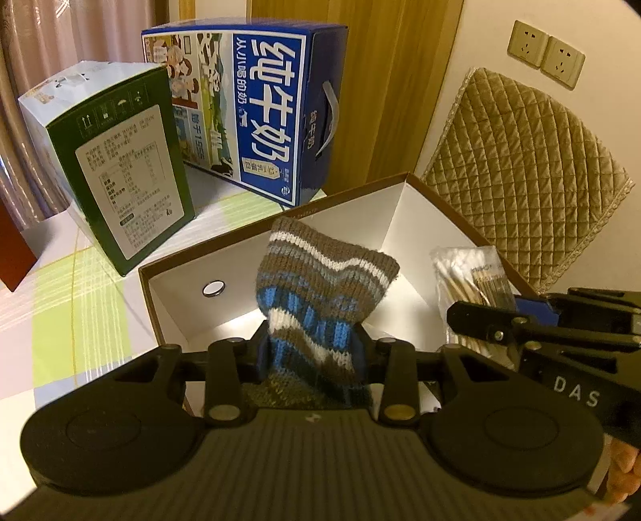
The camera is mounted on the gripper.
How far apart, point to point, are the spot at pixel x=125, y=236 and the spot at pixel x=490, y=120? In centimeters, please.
Around 66 centimeters, point to point.
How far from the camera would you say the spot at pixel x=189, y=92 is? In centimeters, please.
Roughly 32 centimeters from the viewpoint.
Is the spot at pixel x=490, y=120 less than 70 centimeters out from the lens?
yes
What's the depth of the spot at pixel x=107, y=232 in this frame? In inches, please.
That's 10 inches.
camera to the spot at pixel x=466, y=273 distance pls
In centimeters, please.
Approximately 15 centimeters.
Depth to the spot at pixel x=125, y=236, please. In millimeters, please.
271 millimeters.
